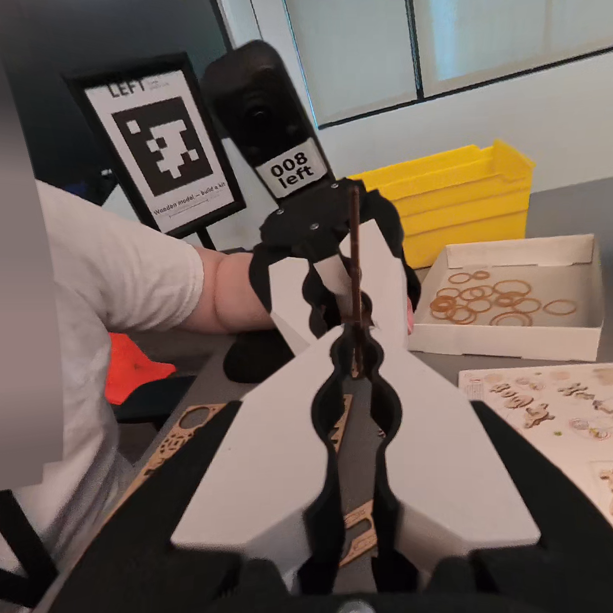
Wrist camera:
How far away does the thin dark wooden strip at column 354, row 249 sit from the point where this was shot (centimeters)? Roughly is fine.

~15cm.

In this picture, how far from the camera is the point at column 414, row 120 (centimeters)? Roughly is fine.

~260cm.

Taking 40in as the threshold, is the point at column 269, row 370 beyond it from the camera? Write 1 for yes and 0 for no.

0

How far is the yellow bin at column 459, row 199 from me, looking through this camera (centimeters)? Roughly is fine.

~47cm.

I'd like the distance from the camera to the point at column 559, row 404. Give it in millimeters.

~246mm.

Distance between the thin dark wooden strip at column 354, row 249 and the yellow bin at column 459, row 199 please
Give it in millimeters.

~378mm.

